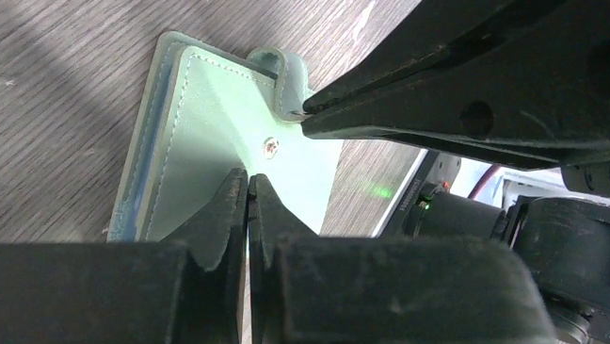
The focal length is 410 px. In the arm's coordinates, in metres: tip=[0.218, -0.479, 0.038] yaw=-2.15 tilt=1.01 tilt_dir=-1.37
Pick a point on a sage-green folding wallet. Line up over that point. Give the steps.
Sage-green folding wallet: pixel (220, 114)
Where the gripper would land: (209, 168)
Offset right in the image ≈ -0.010 m, after correcting for the viewing angle (in raw pixels, the point is right of the landing spot)
Offset up in the image ≈ 0.026 m
Image right, in the arm's axes = (cos(yaw), sin(yaw)) = (cos(-2.15), sin(-2.15)) = (-0.547, -0.837)
Image up, in the arm's axes = (-sin(yaw), cos(yaw)) = (0.837, -0.547)
Move = offset right × image right + offset up × image up = -0.010 × (-0.547, -0.837) + 0.026 × (0.837, -0.547) = (0.027, -0.006) m
New position = tip + move = (0.218, -0.479) + (0.027, -0.006) = (0.245, -0.485) m
Distance to move = √(0.027² + (-0.006)²) = 0.028 m
Lined up before the move (within 0.02 m)? 0.028 ≥ 0.02, so no
